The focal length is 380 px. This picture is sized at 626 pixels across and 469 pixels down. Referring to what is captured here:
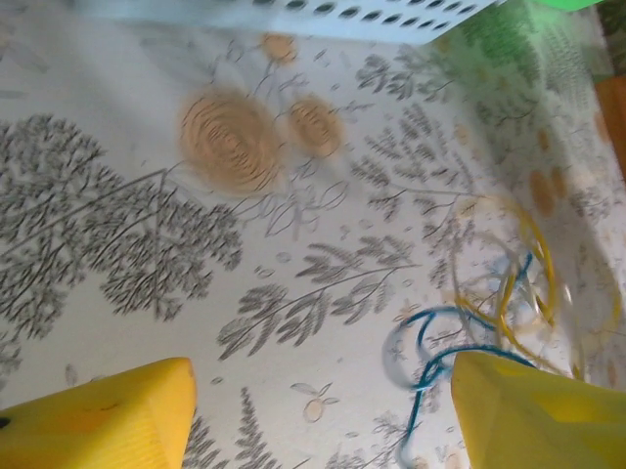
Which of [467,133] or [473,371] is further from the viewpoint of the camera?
[467,133]

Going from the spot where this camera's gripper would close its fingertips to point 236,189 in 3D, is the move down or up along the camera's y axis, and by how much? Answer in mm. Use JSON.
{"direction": "up", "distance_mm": 51}

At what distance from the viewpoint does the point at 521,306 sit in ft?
0.81

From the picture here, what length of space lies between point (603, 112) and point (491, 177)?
30.6 cm

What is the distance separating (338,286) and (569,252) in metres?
0.25

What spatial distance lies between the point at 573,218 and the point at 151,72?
34.7 centimetres

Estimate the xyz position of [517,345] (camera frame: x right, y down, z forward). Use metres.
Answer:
(0.125, 0.069, 0.235)

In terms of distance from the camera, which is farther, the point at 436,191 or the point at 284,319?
the point at 436,191

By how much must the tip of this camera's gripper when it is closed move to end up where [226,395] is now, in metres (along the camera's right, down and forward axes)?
(-0.031, 0.018, 0.029)

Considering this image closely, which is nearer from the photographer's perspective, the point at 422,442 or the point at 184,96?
the point at 184,96

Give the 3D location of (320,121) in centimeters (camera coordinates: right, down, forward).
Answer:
(0.2, -5.1, 17.1)

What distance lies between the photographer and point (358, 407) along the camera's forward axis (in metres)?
0.15

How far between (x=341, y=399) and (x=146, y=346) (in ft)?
0.26

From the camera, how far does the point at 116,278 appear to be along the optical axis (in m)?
0.11

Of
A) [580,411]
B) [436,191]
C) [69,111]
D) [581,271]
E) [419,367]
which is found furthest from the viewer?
[581,271]

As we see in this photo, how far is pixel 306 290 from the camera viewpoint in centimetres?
14.9

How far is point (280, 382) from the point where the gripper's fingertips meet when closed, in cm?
4.8

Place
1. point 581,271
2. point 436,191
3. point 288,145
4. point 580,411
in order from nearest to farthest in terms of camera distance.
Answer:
point 580,411 → point 288,145 → point 436,191 → point 581,271

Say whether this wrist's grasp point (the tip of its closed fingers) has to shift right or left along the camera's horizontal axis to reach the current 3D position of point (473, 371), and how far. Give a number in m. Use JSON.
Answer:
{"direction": "right", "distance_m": 0.032}

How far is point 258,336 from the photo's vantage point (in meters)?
0.13

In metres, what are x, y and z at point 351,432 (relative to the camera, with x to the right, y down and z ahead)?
(0.014, 0.078, 0.149)

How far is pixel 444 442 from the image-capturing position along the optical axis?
17.9 cm

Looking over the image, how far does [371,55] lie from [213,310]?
156mm

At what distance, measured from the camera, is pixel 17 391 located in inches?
3.65

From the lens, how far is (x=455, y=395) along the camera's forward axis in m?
0.09

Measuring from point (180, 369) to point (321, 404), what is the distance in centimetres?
7.4

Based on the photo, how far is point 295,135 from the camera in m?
0.16
